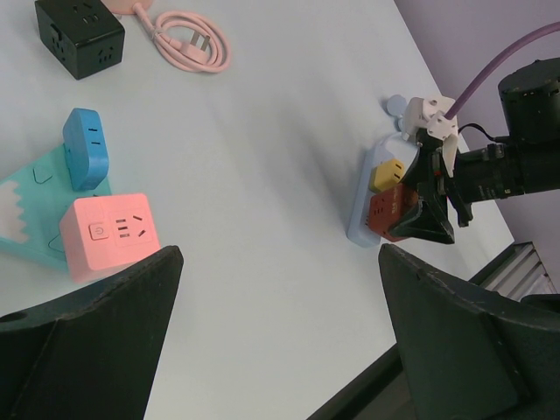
nearer the camera, the surface at (312, 355) or the surface at (153, 406) ... The surface at (153, 406)
depth of the surface at (261, 69) ... 0.522 metres
distance between the surface at (36, 355) and the surface at (153, 406) ... 0.321 metres
the surface at (36, 355) distance to camera ... 0.063 metres
depth to the surface at (13, 328) ... 0.063 metres
